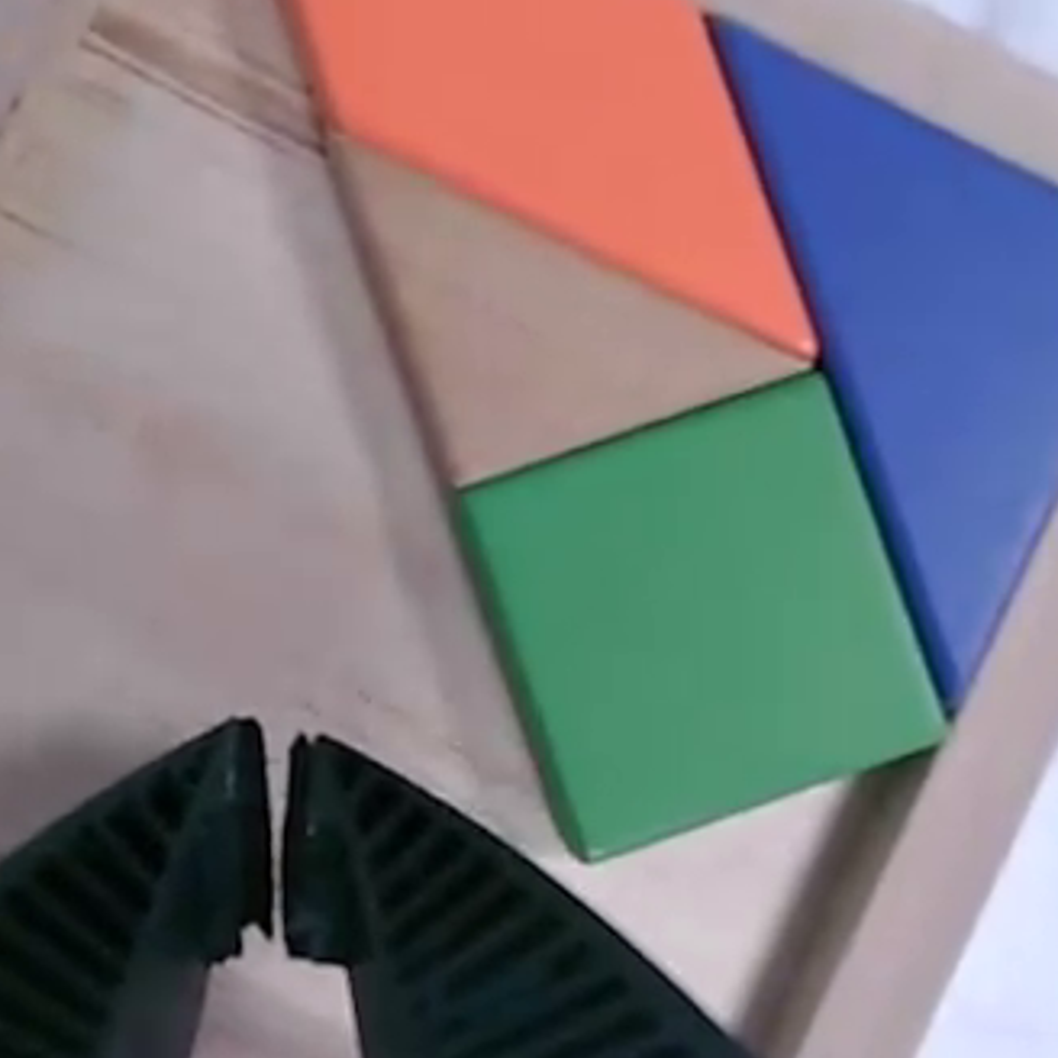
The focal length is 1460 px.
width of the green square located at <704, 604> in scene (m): 0.035
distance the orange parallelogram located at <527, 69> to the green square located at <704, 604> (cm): 5.1
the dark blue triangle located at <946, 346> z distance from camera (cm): 13.2
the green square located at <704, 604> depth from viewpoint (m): 0.130
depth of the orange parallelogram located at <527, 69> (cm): 13.4
